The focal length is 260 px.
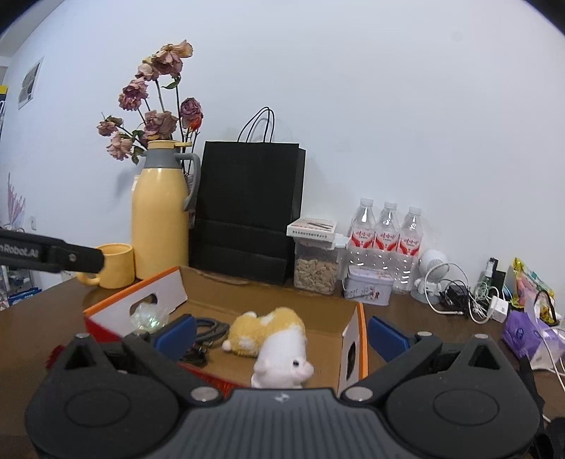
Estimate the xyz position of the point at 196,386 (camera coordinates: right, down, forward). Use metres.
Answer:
(-0.022, 0.034, 0.059)

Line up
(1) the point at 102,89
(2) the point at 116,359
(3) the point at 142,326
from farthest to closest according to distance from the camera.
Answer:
1. (1) the point at 102,89
2. (3) the point at 142,326
3. (2) the point at 116,359

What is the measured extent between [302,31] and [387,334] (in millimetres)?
806

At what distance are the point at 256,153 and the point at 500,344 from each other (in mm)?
693

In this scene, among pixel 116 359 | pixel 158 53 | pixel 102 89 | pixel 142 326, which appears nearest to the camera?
pixel 116 359

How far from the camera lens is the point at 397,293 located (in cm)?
63.0

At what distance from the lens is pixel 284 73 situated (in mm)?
599

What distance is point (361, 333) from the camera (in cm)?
30.5

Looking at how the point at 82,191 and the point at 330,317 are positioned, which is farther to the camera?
the point at 82,191

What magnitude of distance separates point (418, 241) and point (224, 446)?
647 millimetres

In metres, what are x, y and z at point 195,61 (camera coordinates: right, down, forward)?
(-0.280, -0.620, 0.640)

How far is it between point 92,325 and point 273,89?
2.245 feet

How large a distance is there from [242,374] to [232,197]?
1.386 feet

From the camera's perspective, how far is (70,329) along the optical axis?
1.013 ft

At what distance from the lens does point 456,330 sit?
17.88 inches

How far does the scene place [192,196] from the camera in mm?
523

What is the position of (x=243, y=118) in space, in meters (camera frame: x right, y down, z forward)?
(-0.109, -0.383, 0.658)

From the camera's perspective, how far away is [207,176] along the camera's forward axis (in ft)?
2.028

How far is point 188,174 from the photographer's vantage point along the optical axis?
2.016ft

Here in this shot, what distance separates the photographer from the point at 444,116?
52.5 centimetres

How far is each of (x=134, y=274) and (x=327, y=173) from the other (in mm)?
531

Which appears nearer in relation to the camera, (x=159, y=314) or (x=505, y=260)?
(x=159, y=314)

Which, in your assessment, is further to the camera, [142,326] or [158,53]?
[158,53]
